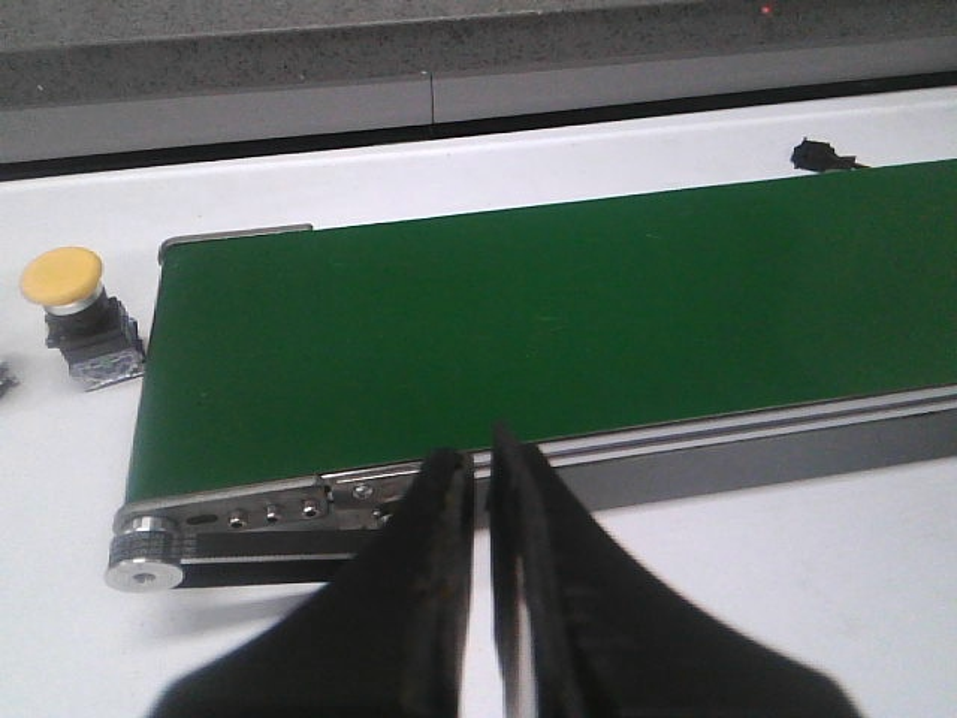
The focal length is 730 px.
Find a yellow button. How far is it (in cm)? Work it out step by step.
Location: (65, 275)
Endpoints: (23, 276), (100, 276)
Span in the image = 100 - 23 = 77 px
Real span ~ 3.6 cm
Distance from the camera = focal length * real span / span in the image = 730 * 3.6 / 77 = 34.1 cm
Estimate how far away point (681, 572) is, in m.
0.343
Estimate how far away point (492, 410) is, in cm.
32.0
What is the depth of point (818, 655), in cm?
31.8
